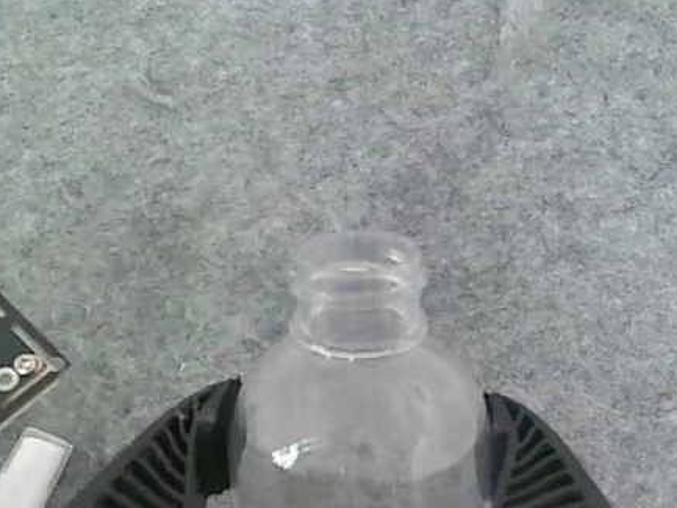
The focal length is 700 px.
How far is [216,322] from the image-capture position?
10.69 inches

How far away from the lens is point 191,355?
0.266 meters

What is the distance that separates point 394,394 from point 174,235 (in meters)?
0.187

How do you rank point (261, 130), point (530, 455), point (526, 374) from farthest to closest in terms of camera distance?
point (261, 130) > point (526, 374) > point (530, 455)

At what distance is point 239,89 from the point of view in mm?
320

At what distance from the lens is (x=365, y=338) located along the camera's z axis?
12.7cm

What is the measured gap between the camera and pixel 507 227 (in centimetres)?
28.7

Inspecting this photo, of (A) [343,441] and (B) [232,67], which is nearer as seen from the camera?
(A) [343,441]

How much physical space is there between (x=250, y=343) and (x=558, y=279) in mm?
123

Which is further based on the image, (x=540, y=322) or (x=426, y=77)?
(x=426, y=77)

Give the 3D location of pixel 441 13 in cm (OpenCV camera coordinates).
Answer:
(4.8, -11.2, 33.8)

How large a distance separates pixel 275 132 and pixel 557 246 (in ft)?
0.421

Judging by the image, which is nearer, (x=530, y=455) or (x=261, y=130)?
(x=530, y=455)

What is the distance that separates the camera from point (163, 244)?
0.287m

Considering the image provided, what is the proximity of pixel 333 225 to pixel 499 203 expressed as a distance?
0.069 metres

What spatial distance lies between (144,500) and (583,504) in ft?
0.200

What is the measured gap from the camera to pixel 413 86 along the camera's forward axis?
12.54 inches

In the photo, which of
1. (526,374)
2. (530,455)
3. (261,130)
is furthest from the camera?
(261,130)

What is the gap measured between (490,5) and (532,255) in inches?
5.15

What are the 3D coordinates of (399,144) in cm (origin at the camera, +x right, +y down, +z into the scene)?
(2.6, -4.7, 30.5)

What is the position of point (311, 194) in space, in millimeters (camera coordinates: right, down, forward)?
(-11, -25, 295)

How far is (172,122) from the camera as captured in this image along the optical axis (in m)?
0.313

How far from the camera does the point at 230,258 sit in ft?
0.929
